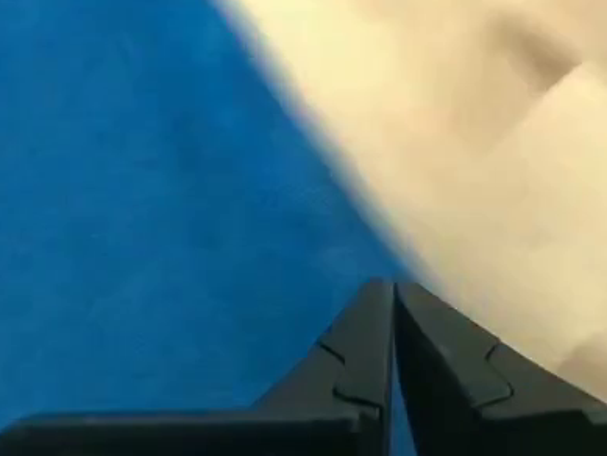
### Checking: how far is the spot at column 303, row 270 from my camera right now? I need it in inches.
5.1 inches.

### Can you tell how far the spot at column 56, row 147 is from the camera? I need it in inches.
6.0 inches.

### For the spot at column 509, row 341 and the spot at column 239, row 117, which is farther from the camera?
The spot at column 239, row 117.

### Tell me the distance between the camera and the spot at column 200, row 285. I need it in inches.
5.4 inches.

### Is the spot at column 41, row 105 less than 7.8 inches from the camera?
Yes.

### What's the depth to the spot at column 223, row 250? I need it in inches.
5.3 inches.

